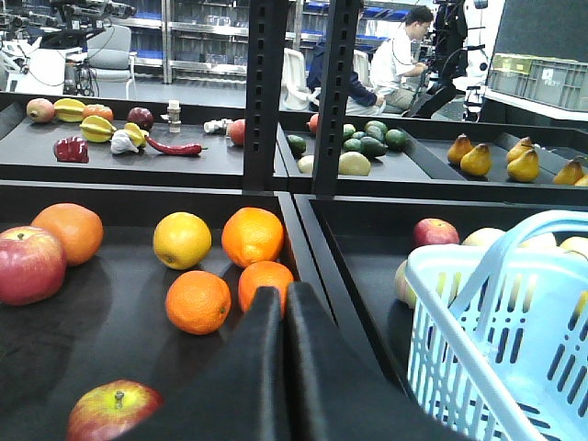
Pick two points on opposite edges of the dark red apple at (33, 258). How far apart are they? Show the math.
Real size ≈ 9.2 cm
Edges: (33, 227), (33, 301)
Size in the image = 301 - 227 = 74 px
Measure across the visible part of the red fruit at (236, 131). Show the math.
Real size ≈ 7.0 cm
Edges: (236, 120), (236, 144)
Size in the image = 144 - 120 = 24 px
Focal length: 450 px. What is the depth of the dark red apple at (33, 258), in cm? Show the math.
Depth = focal length · real size / size in the image = 450 · 9.2 / 74 = 55.9 cm
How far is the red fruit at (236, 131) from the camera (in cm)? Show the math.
Depth = focal length · real size / size in the image = 450 · 7.0 / 24 = 131.2 cm
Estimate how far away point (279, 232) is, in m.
0.68
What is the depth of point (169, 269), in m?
0.68
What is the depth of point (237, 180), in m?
0.89
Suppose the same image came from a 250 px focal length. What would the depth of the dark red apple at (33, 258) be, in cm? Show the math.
Depth = focal length · real size / size in the image = 250 · 9.2 / 74 = 31.1 cm
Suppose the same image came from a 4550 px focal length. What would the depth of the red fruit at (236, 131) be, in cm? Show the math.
Depth = focal length · real size / size in the image = 4550 · 7.0 / 24 = 1327.1 cm
